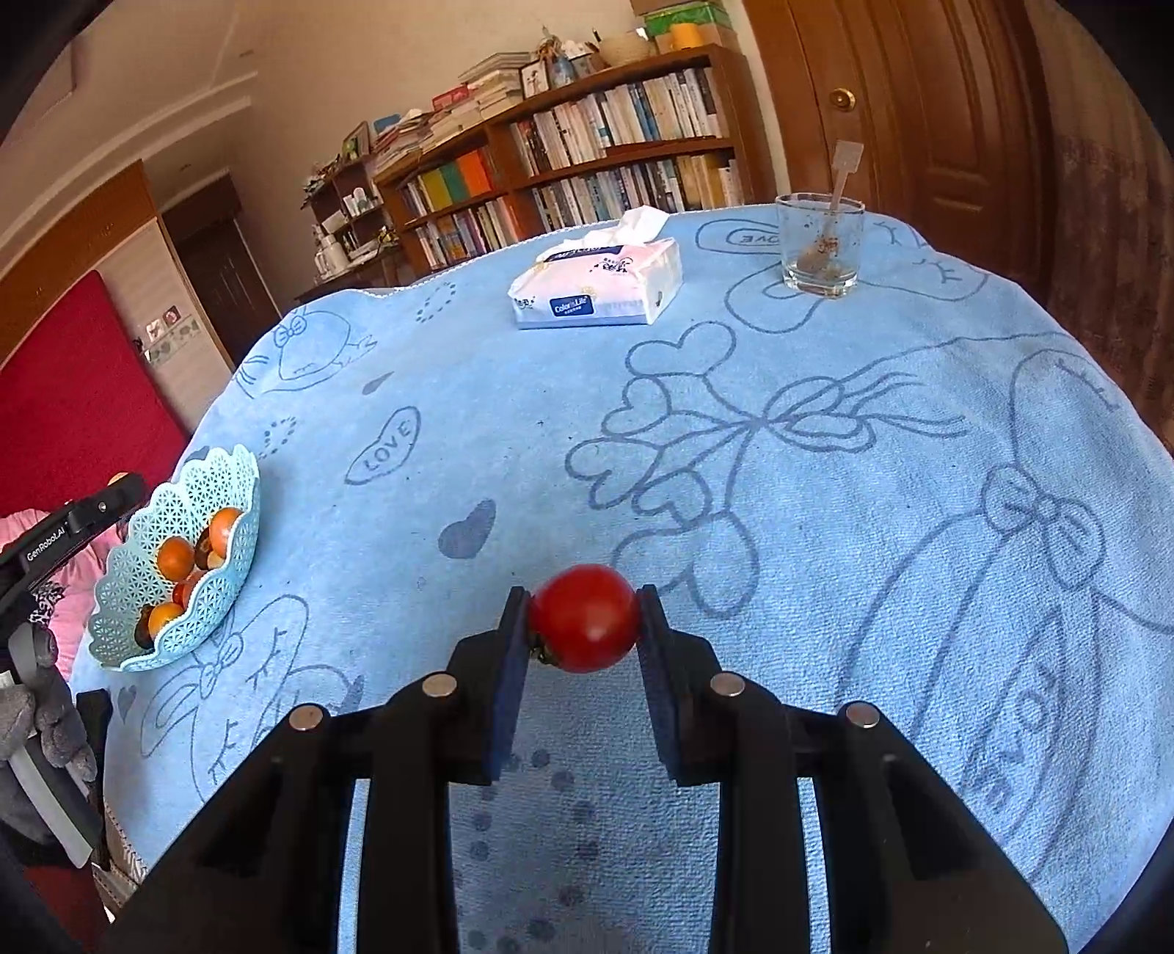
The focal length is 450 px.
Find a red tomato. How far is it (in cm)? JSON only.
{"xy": [585, 618], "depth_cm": 10.4}
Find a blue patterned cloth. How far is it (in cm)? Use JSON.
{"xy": [734, 439], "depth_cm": 21.6}
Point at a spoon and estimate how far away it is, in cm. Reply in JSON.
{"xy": [821, 243], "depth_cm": 27.1}
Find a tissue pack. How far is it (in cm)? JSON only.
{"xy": [599, 287], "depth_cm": 31.5}
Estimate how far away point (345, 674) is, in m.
0.178
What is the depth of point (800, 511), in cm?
17.5
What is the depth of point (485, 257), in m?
0.520
